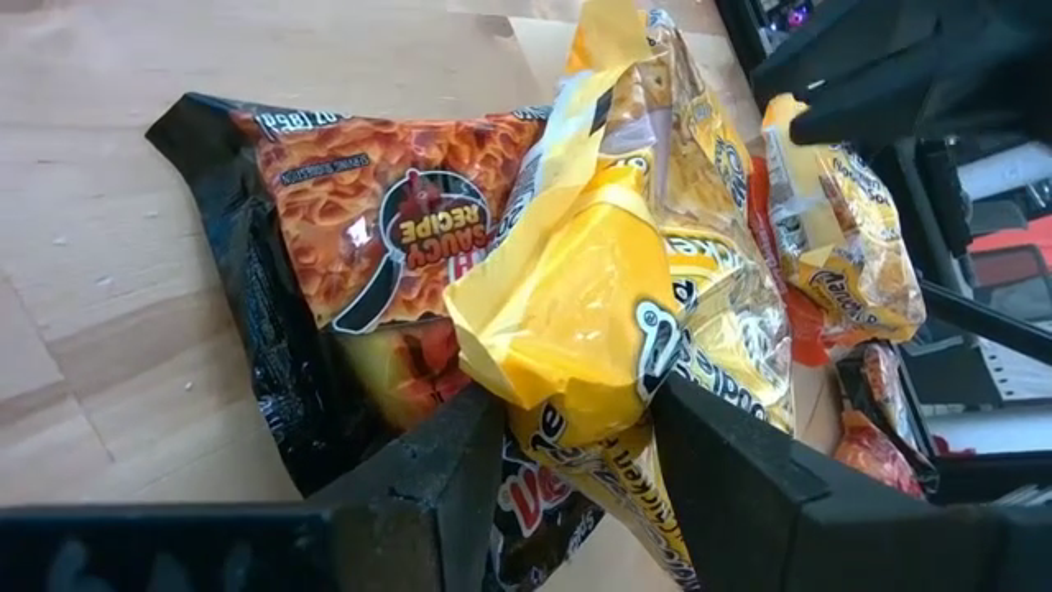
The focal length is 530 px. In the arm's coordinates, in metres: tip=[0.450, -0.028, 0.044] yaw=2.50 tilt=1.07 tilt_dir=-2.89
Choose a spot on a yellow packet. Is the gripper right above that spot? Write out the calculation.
Yellow packet: pixel (633, 313)
Where the gripper would land: (579, 393)
Gap right in the image ~ -0.011 m, ignoring height (the point only appears right of the landing spot because of the viewpoint)
Gap up in the image ~ 0.008 m
Image right, in the arm's axes = (cos(yaw), sin(yaw)) = (cos(2.50), sin(2.50)) = (-0.801, 0.598)
Image up, in the arm's axes = (-sin(yaw), cos(yaw)) = (-0.598, -0.801)
Move = gap right * image right + gap up * image up = -0.011 * (-0.801, 0.598) + 0.008 * (-0.598, -0.801) = (0.004, -0.013) m
New position = tip + move = (0.450, -0.028) + (0.004, -0.013) = (0.454, -0.041) m
Length of the move = sqrt(0.004**2 + (-0.013)**2) = 0.014 m
Lined up (within 0.02 m)? 0.014 < 0.02, so yes
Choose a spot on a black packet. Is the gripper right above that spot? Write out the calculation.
Black packet: pixel (364, 262)
Where the gripper would land: (579, 393)
Gap right in the image ~ -0.041 m
Gap up in the image ~ 0.021 m
Image right, in the arm's axes = (cos(yaw), sin(yaw)) = (cos(2.50), sin(2.50)) = (-0.801, 0.598)
Image up, in the arm's axes = (-sin(yaw), cos(yaw)) = (-0.598, -0.801)
Move = gap right * image right + gap up * image up = -0.041 * (-0.801, 0.598) + 0.021 * (-0.598, -0.801) = (0.020, -0.041) m
New position = tip + move = (0.450, -0.028) + (0.020, -0.041) = (0.470, -0.069) m
Length of the move = sqrt(0.020**2 + (-0.041)**2) = 0.046 m
Lined up (within 0.02 m)? 0.046 >= 0.02, so no
